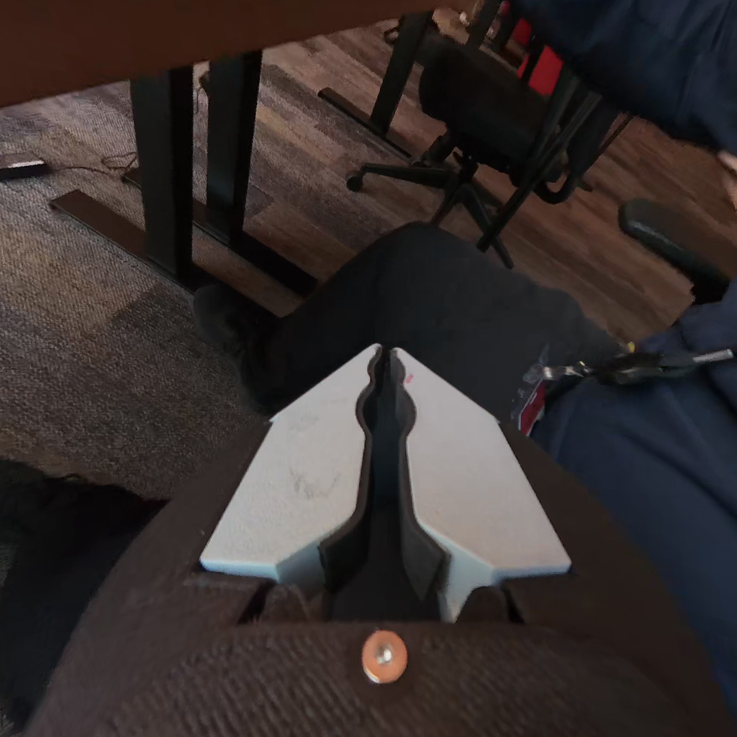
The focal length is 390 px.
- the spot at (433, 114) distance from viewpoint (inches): 44
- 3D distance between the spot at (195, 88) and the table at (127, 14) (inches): 64
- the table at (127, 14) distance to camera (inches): 6
